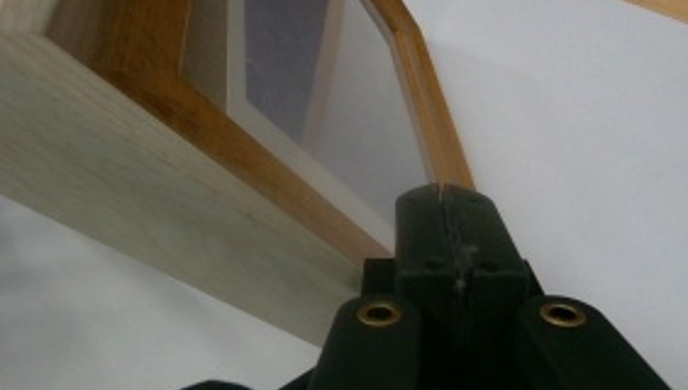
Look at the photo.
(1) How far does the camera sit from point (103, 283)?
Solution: 26.8 centimetres.
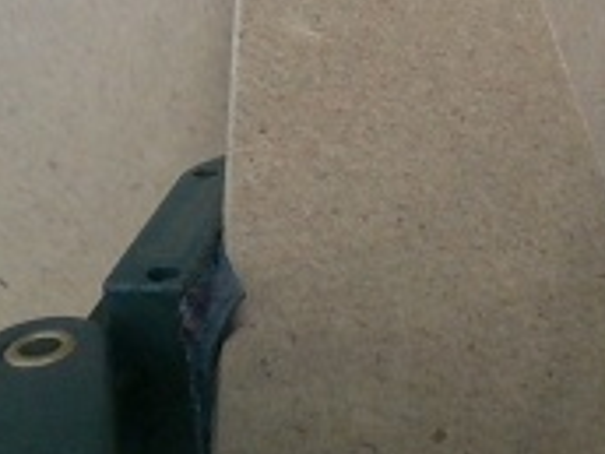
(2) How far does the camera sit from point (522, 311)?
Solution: 7.8 centimetres.
